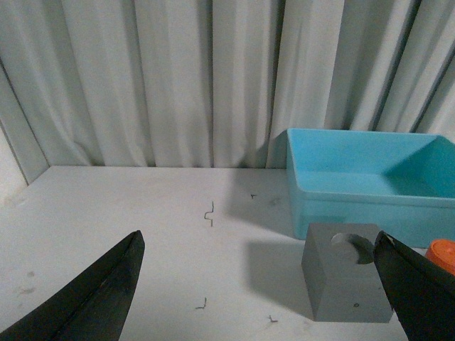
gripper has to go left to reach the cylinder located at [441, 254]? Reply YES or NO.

NO

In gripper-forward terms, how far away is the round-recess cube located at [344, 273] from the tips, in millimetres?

134 mm

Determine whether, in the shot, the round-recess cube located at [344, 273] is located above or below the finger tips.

below

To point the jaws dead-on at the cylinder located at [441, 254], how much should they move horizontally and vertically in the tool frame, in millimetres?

242 mm right / 175 mm down

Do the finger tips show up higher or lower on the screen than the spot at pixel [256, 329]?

higher

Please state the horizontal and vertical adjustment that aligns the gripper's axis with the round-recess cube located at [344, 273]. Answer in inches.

5 in right / 7 in down

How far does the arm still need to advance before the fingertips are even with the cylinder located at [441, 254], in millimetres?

159 mm

